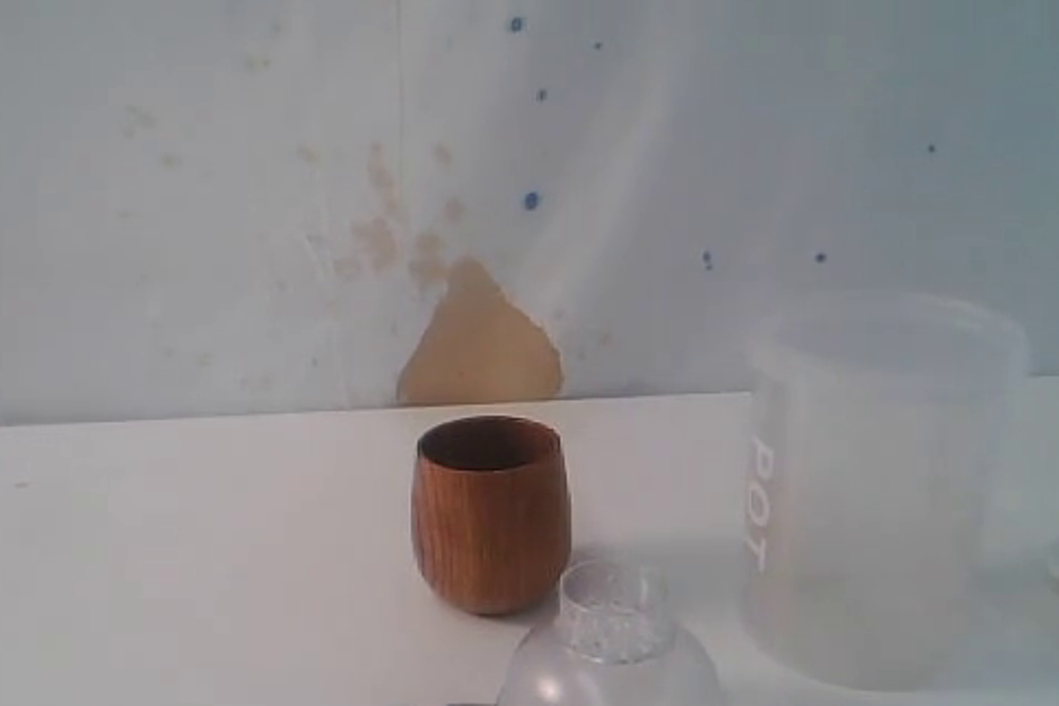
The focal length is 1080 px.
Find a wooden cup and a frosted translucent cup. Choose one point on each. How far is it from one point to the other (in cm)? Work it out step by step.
Wooden cup: pixel (491, 517), depth: about 47.2 cm
Frosted translucent cup: pixel (879, 412), depth: about 39.1 cm
Offset across the image: about 14.0 cm
Depth offset = 47.2 - 39.1 = 8.1 cm
Straight-line distance = sqrt(offset across the image^2 + depth offset^2) = sqrt(14.0^2 + 8.1^2) = 16.2 cm
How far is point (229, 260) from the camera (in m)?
0.717
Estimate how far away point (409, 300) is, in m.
0.732
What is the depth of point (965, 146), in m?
0.689
